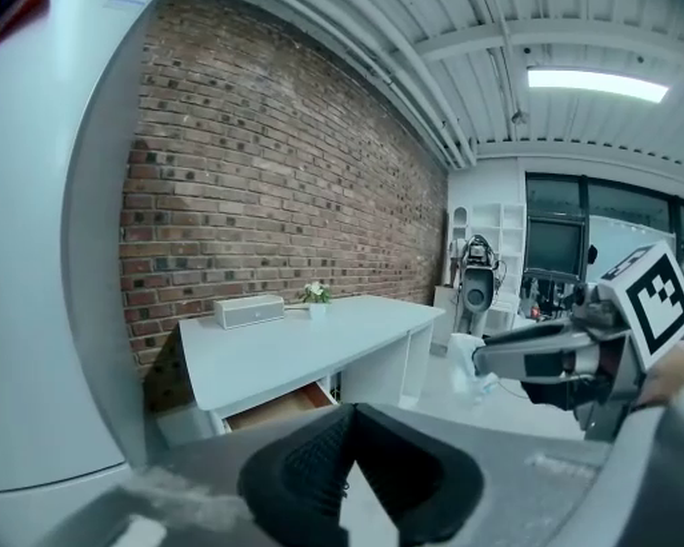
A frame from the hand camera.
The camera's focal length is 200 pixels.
Along the camera's viewing axis, the spot at column 399, row 378 is 90 centimetres out.
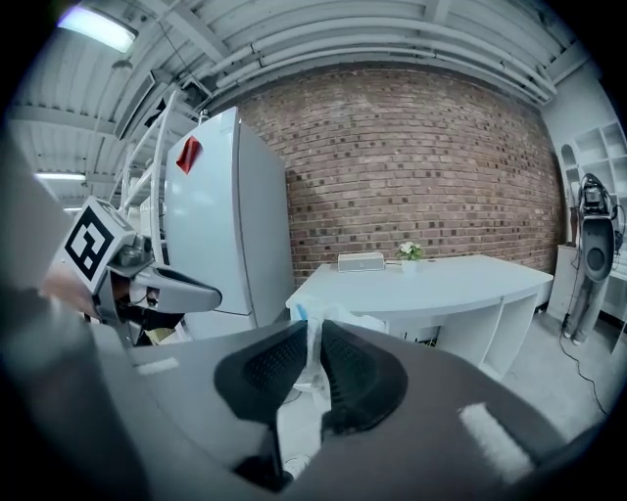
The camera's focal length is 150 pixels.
Along the camera's viewing axis, the spot at column 301, row 284 is 109 centimetres out.
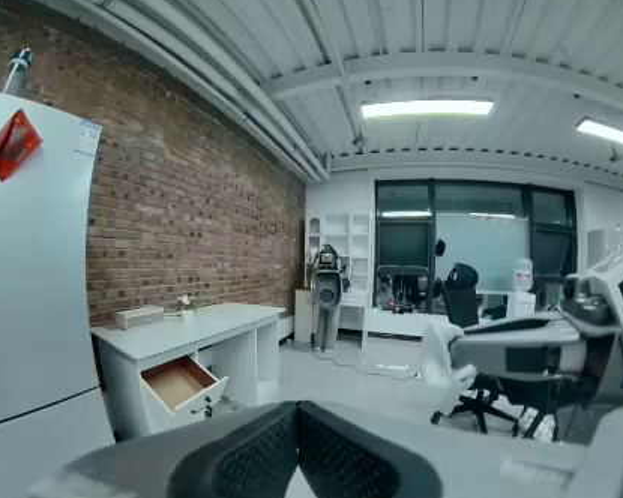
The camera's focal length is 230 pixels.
Along the camera's viewing axis, the spot at column 146, row 231 is 122 centimetres out.
